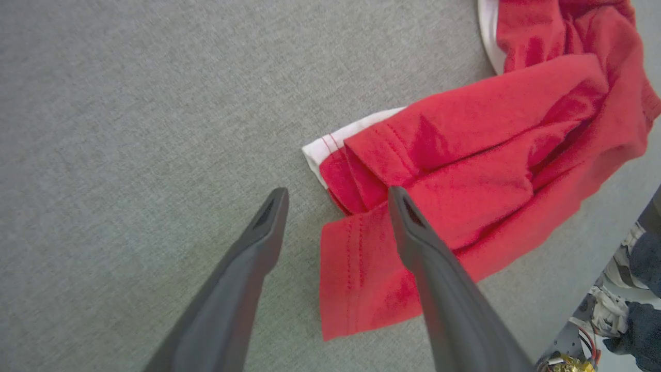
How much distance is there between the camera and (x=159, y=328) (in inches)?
4.58

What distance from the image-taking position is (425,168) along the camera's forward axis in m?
0.115

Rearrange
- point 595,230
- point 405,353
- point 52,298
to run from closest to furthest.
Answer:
point 52,298 → point 405,353 → point 595,230

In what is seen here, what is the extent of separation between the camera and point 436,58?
0.160 metres

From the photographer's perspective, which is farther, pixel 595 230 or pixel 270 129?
pixel 595 230

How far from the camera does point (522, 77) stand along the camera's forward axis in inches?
4.34

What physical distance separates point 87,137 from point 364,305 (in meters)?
0.161

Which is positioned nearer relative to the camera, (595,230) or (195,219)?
(195,219)

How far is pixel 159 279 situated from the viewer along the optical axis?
118mm

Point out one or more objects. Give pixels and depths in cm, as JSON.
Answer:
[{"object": "stitched leg hem", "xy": [351, 268], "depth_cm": 12.8}]

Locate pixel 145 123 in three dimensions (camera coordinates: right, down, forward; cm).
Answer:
(-9.1, -2.5, 12.3)

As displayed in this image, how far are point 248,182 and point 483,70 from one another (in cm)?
16.7

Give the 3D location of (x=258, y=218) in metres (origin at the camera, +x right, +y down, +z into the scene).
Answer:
(-0.024, 0.015, 0.087)

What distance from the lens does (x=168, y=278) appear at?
0.119 meters

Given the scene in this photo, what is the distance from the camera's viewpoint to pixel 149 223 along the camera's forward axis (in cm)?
11.9

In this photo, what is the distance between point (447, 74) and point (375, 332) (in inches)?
6.43

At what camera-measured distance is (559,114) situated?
12.6cm

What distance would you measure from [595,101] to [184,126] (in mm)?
212
